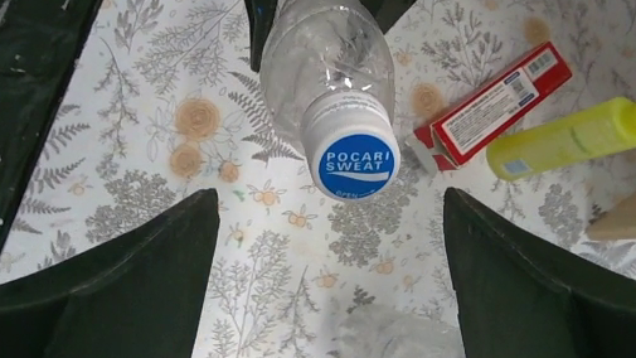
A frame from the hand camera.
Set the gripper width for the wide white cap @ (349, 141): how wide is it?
About 2.8 centimeters.
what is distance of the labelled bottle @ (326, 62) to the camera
About 17.8 centimeters.
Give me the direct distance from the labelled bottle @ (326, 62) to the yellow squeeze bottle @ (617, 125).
About 30.1 centimeters.
